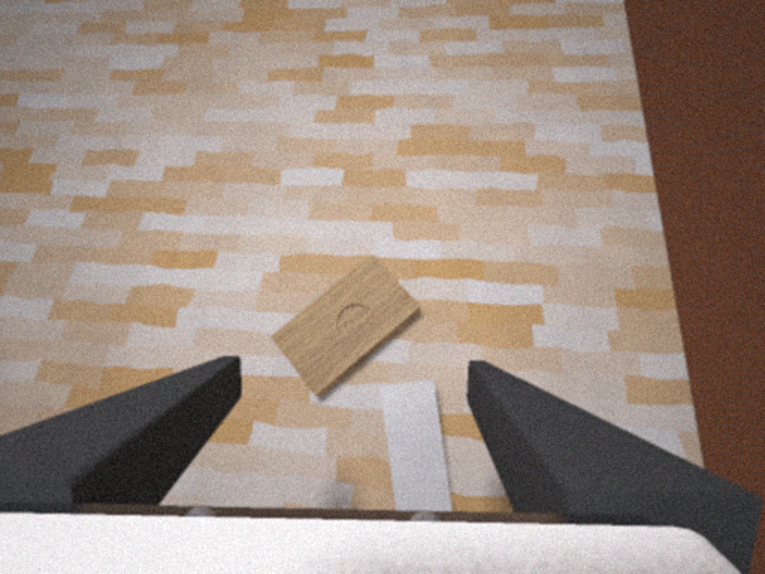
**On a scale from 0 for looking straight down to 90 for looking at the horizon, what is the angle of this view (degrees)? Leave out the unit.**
19

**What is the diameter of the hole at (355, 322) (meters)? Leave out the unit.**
0.033

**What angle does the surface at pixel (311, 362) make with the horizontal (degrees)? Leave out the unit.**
0

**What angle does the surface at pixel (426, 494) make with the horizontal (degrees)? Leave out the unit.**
15

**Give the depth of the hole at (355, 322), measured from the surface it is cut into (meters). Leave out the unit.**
0.005

